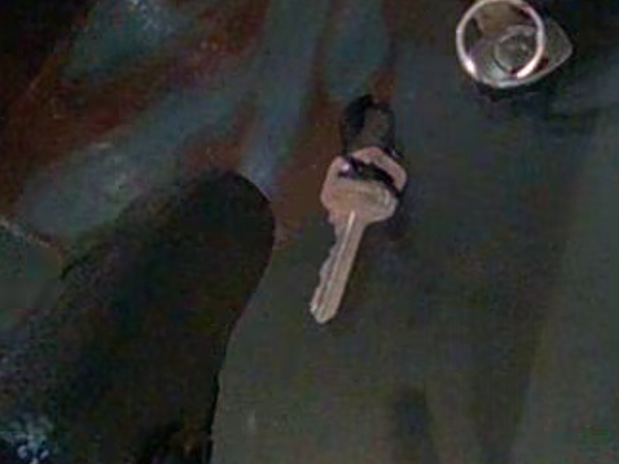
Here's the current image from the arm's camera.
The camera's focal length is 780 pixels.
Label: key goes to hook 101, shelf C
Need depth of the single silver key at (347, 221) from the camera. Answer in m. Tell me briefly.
Roughly 0.216 m.
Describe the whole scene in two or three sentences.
A single key with a black loop or strap at its head lies on a dark greenish surface. A shiny silver ring-shaped item is near the top right, and a large dark rounded shape fills the lower left. The upper left shows a pattern of reddish-brown and blue-green patches, and the lighting is dim.
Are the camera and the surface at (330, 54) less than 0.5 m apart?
Yes.
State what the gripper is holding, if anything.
The gripper does not appear to be holding anything.
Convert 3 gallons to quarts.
3 gallons is equal to 12 quarts.
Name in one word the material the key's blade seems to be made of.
Metal
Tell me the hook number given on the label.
The label gives hook number 101.
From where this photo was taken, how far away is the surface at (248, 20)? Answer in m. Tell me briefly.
Looks like 0.246 m.
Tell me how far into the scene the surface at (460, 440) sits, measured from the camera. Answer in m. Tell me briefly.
0.195 m, roughly.
